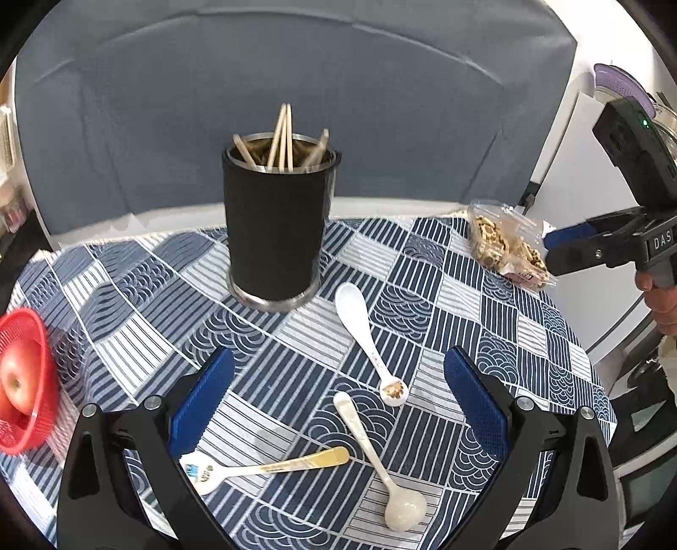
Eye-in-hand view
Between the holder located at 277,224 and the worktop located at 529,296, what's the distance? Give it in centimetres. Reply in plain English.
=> Taking depth into account, the holder located at 277,224 and the worktop located at 529,296 are 45.5 cm apart.
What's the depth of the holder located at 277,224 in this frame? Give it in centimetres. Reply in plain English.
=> The distance between the lens and the holder located at 277,224 is 20.6 cm.
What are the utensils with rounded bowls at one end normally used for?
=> They are spoons, normally used for eating, stirring or scooping food.
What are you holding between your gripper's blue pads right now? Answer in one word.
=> Nothing
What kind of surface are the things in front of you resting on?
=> They are on a table covered with a blue and white patchwork-patterned cloth.
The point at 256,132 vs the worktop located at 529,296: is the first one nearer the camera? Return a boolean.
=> true
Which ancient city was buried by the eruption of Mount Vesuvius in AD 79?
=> The Roman city of Pompeii was buried by the eruption.
